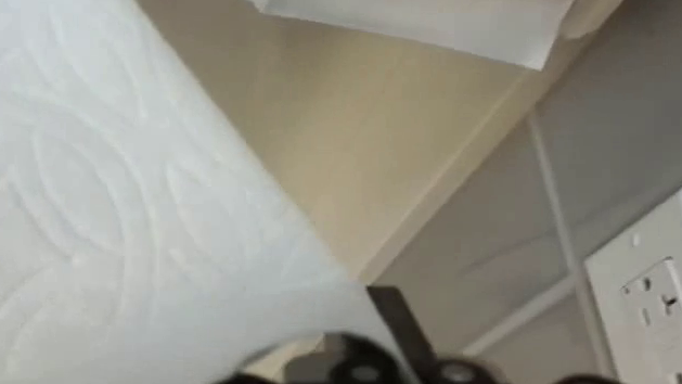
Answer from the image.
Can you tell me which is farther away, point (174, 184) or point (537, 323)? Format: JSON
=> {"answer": "point (537, 323)"}
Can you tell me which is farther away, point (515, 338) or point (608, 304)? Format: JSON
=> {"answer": "point (515, 338)"}
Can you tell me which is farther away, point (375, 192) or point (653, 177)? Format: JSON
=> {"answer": "point (375, 192)"}
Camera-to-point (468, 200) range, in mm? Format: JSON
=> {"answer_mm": 496}
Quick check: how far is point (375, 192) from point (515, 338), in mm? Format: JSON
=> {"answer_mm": 189}
